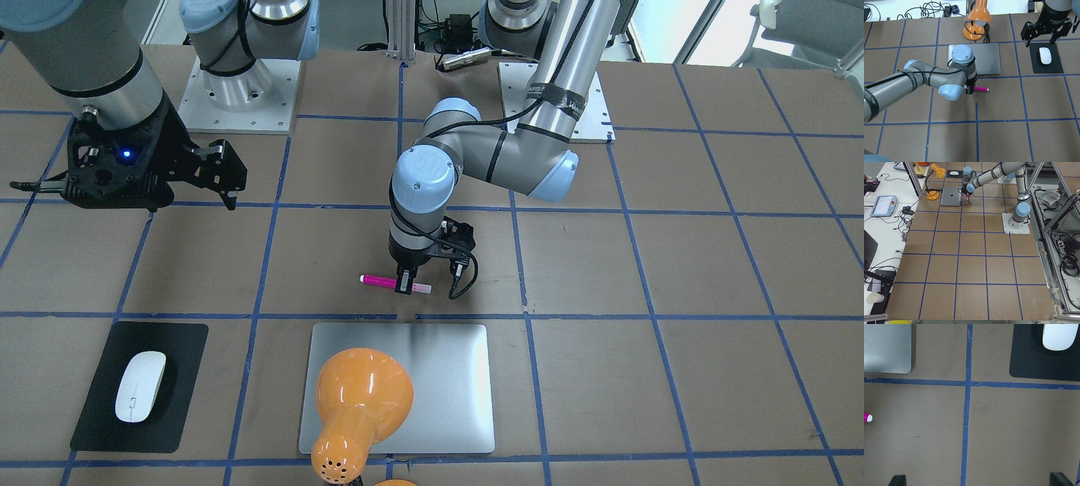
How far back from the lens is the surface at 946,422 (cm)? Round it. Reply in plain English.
Looks like 46 cm.
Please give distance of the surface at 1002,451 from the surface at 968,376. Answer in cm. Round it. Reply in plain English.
~17 cm
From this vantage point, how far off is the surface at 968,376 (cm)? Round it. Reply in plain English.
Roughly 44 cm from the viewpoint.
